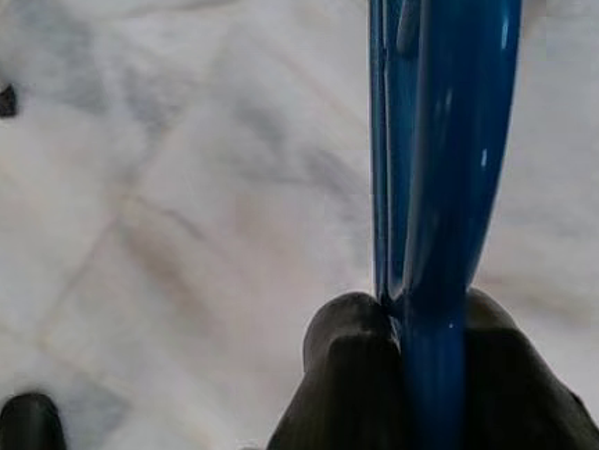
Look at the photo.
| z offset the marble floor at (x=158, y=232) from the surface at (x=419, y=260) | 23 inches. |
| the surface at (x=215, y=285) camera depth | 25 inches. |
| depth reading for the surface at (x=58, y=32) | 27 inches. |
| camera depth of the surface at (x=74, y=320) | 25 inches. |
